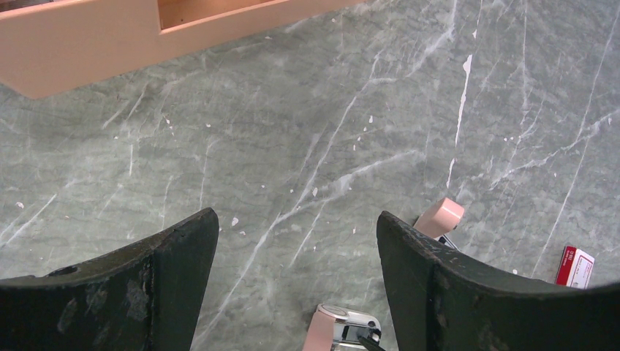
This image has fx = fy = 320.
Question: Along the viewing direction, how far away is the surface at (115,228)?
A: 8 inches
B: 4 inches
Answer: A

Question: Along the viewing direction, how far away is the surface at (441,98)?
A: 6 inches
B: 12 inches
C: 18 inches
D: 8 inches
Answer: B

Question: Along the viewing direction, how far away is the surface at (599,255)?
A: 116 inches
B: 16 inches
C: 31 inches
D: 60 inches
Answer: B

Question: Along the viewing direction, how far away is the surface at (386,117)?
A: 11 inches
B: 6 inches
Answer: A

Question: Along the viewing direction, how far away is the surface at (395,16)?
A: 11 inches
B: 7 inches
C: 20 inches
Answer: A

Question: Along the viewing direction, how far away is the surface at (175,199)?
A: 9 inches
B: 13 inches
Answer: A

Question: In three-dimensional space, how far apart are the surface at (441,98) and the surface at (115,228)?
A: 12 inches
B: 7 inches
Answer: A

